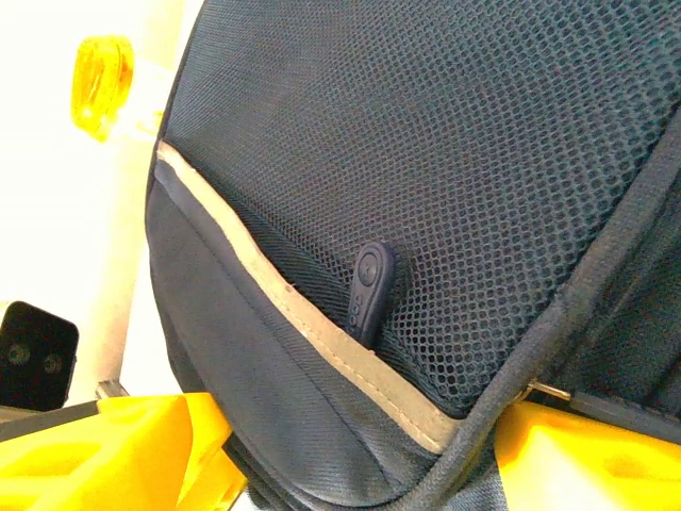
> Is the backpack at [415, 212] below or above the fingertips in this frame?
above
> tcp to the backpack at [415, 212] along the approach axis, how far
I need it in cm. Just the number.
2.6
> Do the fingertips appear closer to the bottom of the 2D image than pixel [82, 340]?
yes
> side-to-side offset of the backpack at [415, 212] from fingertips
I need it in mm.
right 17
